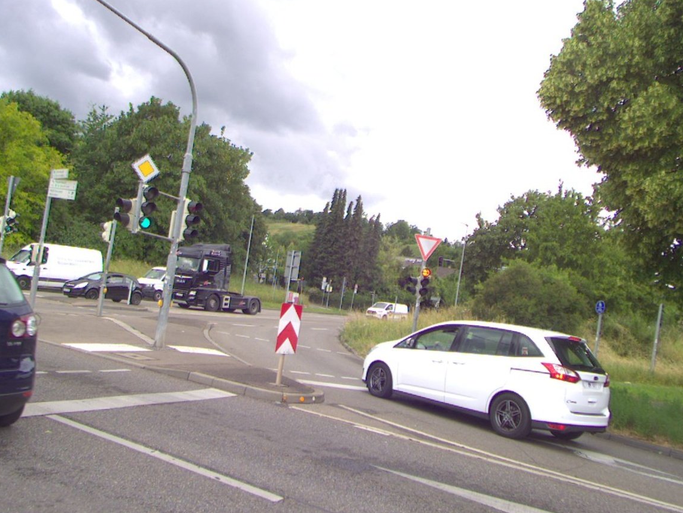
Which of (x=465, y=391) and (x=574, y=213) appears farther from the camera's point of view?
(x=574, y=213)

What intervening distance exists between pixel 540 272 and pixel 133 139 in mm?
39728

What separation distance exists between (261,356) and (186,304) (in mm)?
19163

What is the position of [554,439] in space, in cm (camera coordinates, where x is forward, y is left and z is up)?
(920, -334, -276)

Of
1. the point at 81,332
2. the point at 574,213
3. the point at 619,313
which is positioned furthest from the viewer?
the point at 574,213

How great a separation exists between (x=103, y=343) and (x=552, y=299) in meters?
20.4

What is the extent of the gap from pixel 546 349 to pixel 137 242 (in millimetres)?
51243

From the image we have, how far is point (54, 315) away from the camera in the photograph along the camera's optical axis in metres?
4.64

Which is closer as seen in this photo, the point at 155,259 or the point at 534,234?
the point at 534,234

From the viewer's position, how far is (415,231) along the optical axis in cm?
1803

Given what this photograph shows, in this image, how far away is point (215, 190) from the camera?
220 feet

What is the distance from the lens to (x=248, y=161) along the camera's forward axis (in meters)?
63.1

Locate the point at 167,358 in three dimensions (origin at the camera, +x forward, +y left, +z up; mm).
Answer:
(11104, 3331, -1867)

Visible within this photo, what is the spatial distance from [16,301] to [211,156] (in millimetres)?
57733

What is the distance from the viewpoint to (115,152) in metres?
56.5

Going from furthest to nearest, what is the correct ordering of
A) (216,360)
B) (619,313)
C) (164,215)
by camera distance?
(164,215) → (619,313) → (216,360)

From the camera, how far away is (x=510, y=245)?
46.9 metres

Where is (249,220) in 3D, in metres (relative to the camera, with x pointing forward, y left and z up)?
(70.82, 11.07, 4.03)

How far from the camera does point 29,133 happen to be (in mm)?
48771

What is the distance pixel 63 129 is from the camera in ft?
209

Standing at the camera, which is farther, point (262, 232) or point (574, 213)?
point (262, 232)

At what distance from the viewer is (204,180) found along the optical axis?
60.3 m

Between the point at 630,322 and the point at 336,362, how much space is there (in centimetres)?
1854
